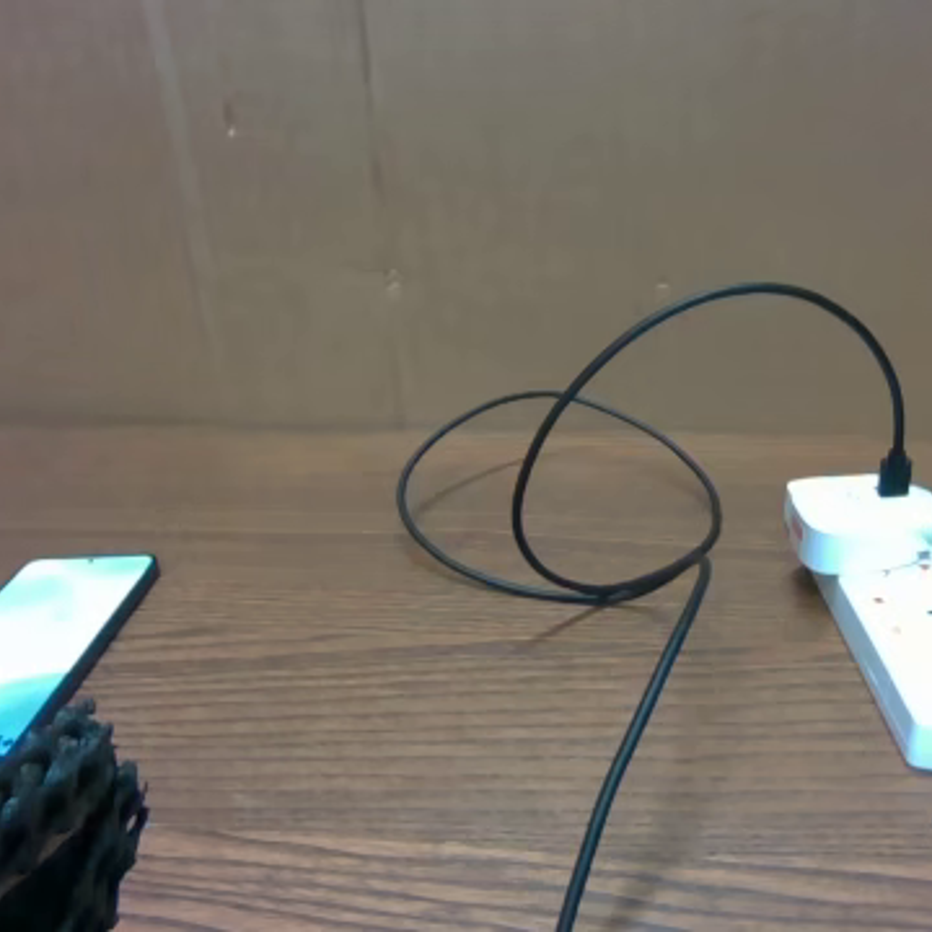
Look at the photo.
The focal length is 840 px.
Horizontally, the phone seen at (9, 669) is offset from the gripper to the left.
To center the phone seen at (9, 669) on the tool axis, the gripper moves 0.256 m to the left and 0.175 m down.
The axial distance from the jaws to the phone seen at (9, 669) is 0.236 m.
